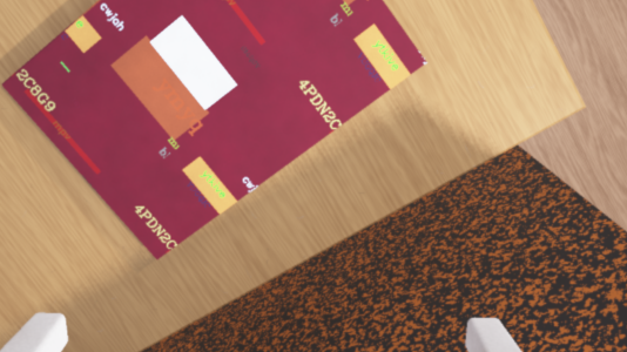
How far should the hand move laterally to line up with the book?
Left by 4.8 cm.
In gripper-forward terms, how far away is the book from the tips?
About 25.9 cm.
lateral offset of point (559,59) from the gripper fingers?
Right by 17.6 cm.
Robot self-check: advance 10 cm in gripper direction; still short of point (28,20)? Answer yes or no.
Yes.
You're trying to reach point (152,169). Move left or right?
Left.
Point (28,20), left or right of the fingertips, and how much?
Left by 17.4 cm.
For the tool to point directly at the book, does it move up or down in the camera picture?
Up.
